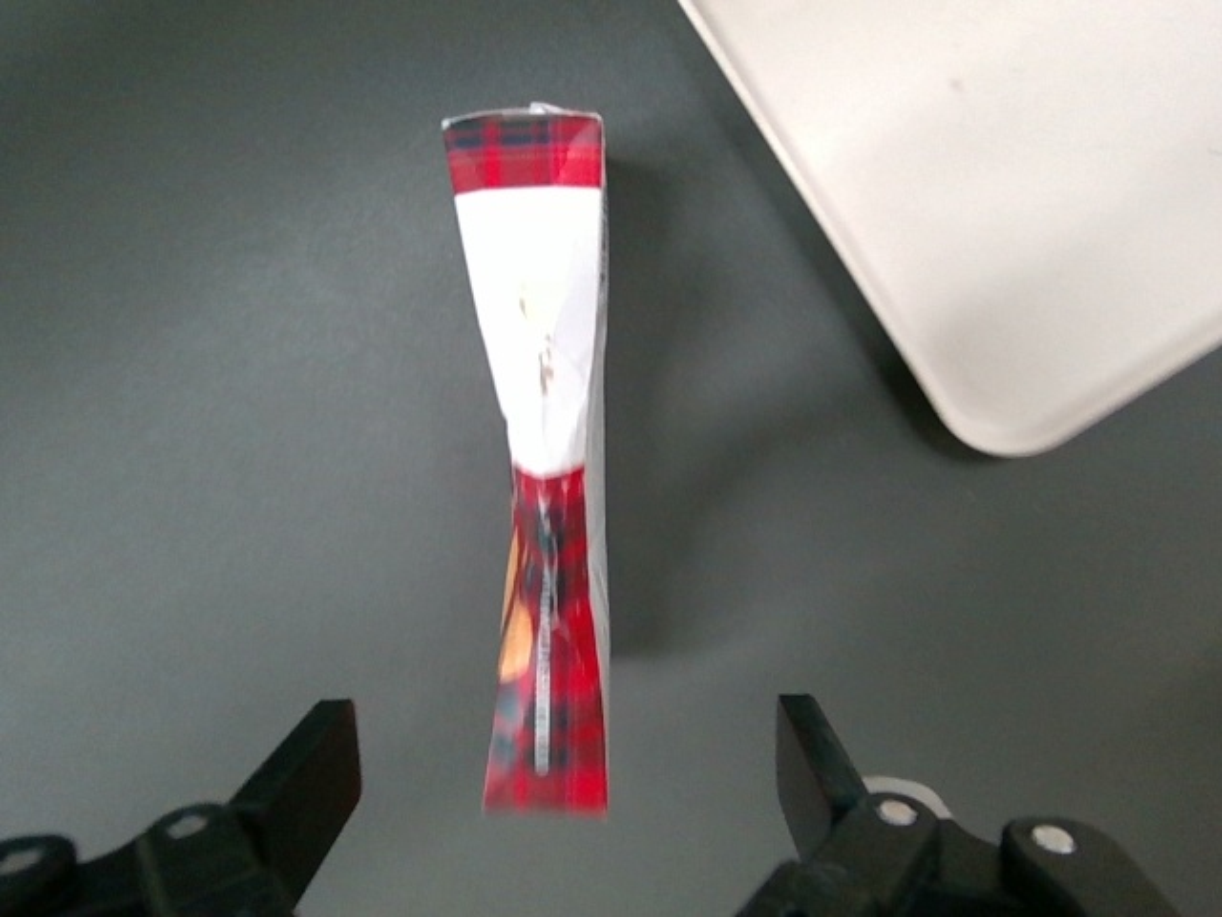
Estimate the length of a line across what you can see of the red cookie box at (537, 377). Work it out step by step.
Actual size: about 20.1 cm
Endpoints: (521, 108), (565, 812)
Apparent size = sqrt((565 - 521)^2 + (812 - 108)^2) = 705 px
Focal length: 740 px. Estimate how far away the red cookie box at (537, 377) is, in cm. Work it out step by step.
Depth = focal length * actual size / apparent size = 740 * 20.1 / 705 = 21.1 cm
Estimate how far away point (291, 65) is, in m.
0.279
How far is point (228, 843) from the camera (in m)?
0.099
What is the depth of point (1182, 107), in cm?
26.7
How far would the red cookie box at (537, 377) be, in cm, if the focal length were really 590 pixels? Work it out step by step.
Depth = focal length * actual size / apparent size = 590 * 20.1 / 705 = 16.8 cm
